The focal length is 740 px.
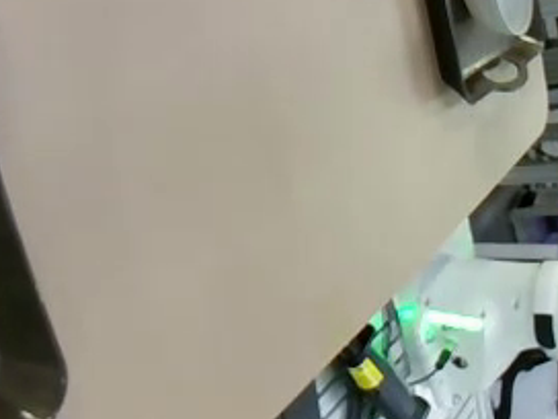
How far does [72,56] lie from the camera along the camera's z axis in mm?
369

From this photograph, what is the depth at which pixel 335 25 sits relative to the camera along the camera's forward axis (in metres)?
0.558

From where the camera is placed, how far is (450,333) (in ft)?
3.062

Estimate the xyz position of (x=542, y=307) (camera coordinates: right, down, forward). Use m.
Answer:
(0.314, 0.121, 0.851)

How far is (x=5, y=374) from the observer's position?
1.089 feet

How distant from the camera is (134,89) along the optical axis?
1.318 ft

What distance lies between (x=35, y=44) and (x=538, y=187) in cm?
287.5

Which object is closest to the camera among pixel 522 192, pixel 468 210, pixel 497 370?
pixel 468 210

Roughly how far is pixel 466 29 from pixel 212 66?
0.400m

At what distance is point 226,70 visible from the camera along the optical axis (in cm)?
46.3

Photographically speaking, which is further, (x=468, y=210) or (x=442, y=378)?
(x=442, y=378)

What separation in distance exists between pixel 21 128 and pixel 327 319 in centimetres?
29.0

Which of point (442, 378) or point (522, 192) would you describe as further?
point (522, 192)

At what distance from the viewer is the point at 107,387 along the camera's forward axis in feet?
1.278

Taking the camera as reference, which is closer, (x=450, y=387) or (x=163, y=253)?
(x=163, y=253)

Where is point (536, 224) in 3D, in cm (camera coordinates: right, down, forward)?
(116.6, 8.2, 324.6)

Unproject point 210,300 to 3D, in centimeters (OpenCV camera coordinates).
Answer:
(-4.2, 5.6, 45.3)

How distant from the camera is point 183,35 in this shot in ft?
1.411

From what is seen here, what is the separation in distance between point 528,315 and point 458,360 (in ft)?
0.432

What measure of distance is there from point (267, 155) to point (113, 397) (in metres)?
0.193

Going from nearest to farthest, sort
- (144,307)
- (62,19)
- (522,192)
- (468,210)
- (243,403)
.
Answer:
(62,19) < (144,307) < (243,403) < (468,210) < (522,192)

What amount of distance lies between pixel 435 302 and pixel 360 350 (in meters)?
0.195

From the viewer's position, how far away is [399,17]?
64.1 cm
